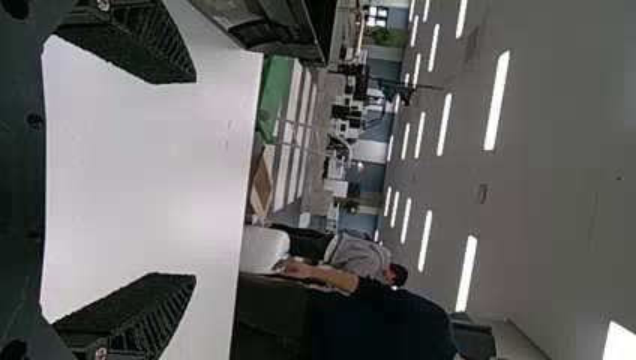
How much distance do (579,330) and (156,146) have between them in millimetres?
2959

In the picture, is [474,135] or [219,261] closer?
[219,261]

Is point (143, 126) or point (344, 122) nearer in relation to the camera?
point (143, 126)

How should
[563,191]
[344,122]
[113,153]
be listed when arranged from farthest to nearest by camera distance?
[344,122] > [563,191] > [113,153]

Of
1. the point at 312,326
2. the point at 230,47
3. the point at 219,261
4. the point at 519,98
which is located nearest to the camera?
the point at 230,47

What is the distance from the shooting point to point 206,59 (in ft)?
1.434

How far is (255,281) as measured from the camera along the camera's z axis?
1.274 metres

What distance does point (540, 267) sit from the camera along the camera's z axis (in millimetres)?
2798

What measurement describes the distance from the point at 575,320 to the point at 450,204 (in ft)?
10.832

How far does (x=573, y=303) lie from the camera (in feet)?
7.712

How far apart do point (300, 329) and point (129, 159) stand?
1.008m

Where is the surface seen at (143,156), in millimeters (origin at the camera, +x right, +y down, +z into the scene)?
(-184, -23, 341)

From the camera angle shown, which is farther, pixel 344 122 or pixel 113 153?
pixel 344 122

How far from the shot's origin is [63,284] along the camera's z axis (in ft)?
0.863

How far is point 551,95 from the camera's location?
3.097 metres

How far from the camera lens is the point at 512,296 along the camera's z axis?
3.155m

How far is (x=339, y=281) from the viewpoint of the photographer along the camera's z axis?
4.166 ft

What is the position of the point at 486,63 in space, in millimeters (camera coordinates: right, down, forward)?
(2552, -1741, 4891)

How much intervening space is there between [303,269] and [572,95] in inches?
114.97

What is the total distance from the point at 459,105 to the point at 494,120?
1844mm

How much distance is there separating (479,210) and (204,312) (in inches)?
174.10

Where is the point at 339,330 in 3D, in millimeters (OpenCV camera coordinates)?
(77, 541, 1150)

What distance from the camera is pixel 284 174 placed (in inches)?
192.84
